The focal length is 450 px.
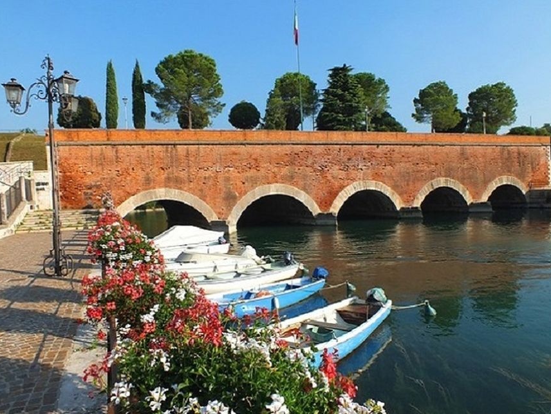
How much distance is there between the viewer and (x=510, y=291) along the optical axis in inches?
472

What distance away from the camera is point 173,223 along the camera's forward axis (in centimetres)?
3226

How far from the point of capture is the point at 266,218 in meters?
33.2

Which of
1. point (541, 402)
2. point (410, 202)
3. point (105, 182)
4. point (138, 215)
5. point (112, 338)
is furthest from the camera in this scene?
point (138, 215)

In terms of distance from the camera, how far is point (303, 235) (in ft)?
78.2

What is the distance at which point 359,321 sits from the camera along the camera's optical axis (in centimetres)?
911

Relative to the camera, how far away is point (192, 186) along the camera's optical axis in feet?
78.1

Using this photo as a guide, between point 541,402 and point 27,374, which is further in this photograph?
point 541,402

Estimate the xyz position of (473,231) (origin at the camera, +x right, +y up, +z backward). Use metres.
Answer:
(10.19, -1.27, -23.46)

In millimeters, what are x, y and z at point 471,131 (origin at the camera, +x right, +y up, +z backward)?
(24036, 9204, -55905)

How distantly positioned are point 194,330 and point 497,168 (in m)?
34.5

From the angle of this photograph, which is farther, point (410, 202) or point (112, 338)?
point (410, 202)

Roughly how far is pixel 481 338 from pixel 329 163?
63.1 feet

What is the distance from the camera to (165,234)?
50.9 feet

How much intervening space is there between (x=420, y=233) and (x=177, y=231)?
44.2 ft

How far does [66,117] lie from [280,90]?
4442 centimetres

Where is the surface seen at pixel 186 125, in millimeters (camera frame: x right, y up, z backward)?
(-8584, 7837, -43529)

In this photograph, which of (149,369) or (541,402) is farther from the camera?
(541,402)

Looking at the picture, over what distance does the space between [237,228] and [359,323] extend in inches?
768

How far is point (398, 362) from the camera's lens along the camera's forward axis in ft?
25.3

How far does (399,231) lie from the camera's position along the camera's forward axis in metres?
24.3

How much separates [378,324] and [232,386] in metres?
7.08

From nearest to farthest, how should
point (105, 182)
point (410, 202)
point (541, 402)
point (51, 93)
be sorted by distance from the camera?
point (541, 402)
point (51, 93)
point (105, 182)
point (410, 202)
